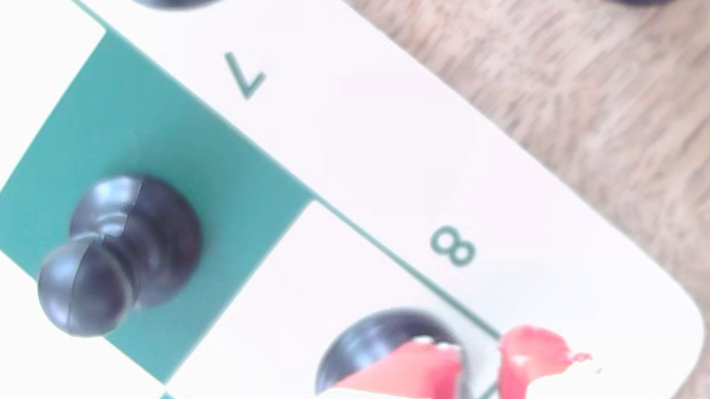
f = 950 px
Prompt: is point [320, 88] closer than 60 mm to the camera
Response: No

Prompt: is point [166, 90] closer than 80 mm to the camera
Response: No

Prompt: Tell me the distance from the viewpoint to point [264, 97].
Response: 127 mm

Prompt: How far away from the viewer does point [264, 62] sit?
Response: 126 mm

